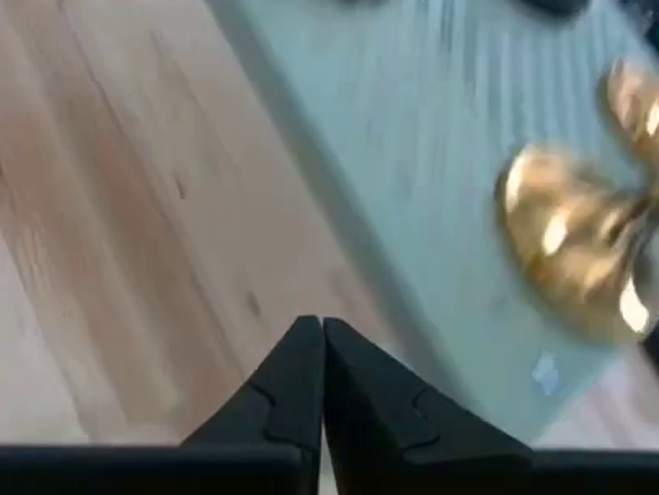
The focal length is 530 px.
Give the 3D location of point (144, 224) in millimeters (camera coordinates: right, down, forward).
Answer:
(-96, -12, 267)

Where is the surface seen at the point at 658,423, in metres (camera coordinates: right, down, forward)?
(0.243, 0.131, 0.420)

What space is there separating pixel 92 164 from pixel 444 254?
0.663 feet

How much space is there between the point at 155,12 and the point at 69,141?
117 millimetres

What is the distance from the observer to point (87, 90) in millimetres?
281

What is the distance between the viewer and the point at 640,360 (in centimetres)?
44.7

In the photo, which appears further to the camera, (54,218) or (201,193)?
(201,193)

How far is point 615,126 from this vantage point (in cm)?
22.6

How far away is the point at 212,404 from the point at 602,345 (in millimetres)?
169

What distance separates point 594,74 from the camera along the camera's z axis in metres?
0.237

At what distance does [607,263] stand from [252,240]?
0.613 ft

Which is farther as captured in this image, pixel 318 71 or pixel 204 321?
pixel 204 321

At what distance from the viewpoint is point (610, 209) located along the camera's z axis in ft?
0.570

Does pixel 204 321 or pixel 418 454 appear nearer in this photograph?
pixel 418 454

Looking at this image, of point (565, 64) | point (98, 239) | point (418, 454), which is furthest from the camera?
point (98, 239)

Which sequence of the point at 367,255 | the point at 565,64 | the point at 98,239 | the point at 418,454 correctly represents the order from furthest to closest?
the point at 98,239 > the point at 565,64 > the point at 367,255 > the point at 418,454

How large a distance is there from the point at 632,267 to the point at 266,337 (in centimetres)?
17.4

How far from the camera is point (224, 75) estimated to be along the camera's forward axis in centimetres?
33.6

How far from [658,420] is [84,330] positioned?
16.32 inches

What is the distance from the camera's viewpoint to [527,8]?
0.232 m

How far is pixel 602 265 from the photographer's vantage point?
15.5 centimetres

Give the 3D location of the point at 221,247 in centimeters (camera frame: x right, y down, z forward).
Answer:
(-6.0, 0.0, 28.5)

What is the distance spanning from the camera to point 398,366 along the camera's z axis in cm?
8.1
